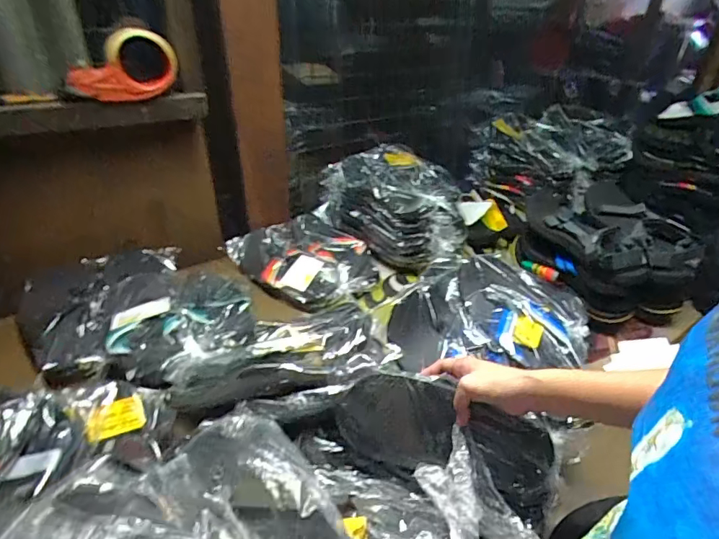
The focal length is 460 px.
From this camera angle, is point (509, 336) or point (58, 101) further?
point (58, 101)

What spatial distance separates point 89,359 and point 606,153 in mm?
1248

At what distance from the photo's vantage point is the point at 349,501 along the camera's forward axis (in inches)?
20.16

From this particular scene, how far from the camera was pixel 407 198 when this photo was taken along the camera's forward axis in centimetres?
94.9

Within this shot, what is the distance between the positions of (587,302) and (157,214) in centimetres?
84.3

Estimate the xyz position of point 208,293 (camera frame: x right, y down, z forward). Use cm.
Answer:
(-27.4, 4.4, 87.3)

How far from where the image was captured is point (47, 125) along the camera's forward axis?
74.9 centimetres

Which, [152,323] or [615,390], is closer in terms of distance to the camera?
[615,390]

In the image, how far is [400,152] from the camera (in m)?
1.093

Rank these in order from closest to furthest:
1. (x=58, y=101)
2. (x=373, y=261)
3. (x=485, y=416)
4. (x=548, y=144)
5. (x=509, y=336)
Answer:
(x=485, y=416) < (x=509, y=336) < (x=58, y=101) < (x=373, y=261) < (x=548, y=144)

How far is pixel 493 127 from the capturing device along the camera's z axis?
121.9cm

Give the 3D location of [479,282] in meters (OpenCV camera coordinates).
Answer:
(0.183, 0.019, 0.685)

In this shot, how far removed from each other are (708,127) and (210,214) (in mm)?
1108

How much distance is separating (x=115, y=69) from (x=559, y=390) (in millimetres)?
765

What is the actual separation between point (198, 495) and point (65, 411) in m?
0.211

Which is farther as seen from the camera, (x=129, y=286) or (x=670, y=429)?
(x=129, y=286)

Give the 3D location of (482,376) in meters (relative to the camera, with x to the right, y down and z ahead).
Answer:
(0.138, 0.119, 0.503)

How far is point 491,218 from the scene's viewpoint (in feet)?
3.699

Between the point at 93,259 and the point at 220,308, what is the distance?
0.988 feet

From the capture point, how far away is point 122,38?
74.2 cm

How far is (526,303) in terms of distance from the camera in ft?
2.110

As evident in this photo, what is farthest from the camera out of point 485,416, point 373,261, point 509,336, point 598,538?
point 373,261

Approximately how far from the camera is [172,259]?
0.987 metres
